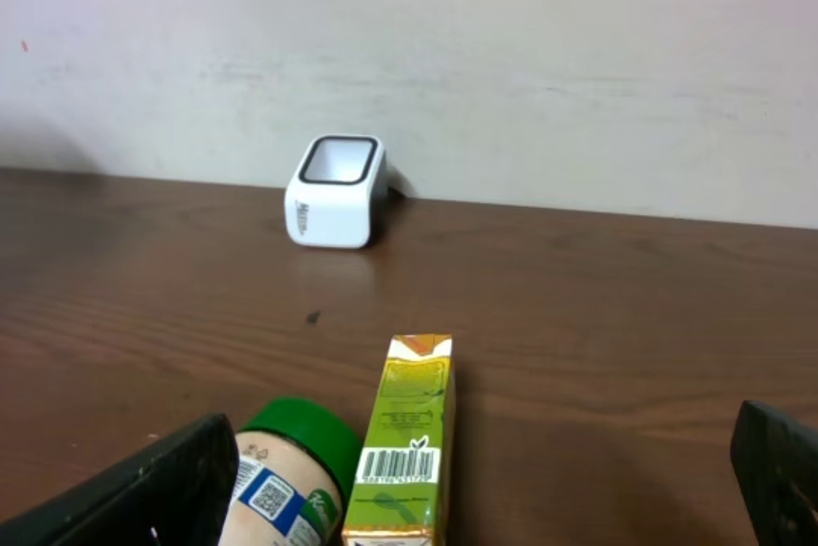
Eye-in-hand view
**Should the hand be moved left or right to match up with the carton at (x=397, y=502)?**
left

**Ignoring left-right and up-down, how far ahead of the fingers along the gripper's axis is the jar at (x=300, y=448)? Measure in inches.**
3.8

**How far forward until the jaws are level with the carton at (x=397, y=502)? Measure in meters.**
0.075

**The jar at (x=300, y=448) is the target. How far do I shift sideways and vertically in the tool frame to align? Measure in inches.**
left: 3.1 / down: 3.7

